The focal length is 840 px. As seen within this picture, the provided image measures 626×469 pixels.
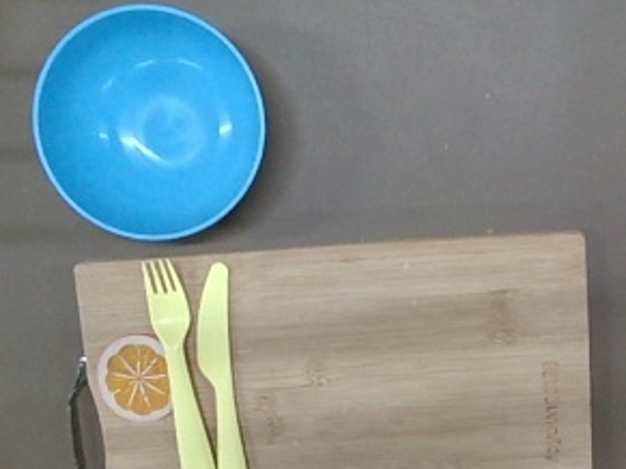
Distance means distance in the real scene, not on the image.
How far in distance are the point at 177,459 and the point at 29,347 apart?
125 mm

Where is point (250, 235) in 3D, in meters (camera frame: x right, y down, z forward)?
(-0.039, 0.001, 0.557)

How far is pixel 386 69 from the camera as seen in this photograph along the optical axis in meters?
0.537

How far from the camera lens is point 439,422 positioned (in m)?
0.539

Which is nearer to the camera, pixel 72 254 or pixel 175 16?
pixel 175 16

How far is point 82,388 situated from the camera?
0.578 m

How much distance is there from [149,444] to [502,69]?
336 millimetres

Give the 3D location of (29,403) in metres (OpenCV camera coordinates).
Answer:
(-0.190, 0.115, 0.585)

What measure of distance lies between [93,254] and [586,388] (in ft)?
1.100

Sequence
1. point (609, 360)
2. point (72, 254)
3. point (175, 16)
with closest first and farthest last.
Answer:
point (175, 16) < point (609, 360) < point (72, 254)

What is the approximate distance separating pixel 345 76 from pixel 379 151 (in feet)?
0.171

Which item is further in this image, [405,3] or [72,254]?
[72,254]

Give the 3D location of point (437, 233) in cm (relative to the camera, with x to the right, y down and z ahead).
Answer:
(8.2, -0.1, 54.2)

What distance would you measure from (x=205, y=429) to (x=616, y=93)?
13.56 inches

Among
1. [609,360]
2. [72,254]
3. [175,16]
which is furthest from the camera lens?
[72,254]

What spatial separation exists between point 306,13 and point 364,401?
0.251 meters

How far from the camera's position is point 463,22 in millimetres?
528

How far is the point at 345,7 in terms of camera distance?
0.536 m

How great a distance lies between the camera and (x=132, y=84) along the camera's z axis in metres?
0.540

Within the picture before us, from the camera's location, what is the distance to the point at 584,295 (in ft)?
1.705

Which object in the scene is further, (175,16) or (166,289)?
(166,289)

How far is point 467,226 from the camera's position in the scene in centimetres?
53.9

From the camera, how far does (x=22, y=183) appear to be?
1.876 ft
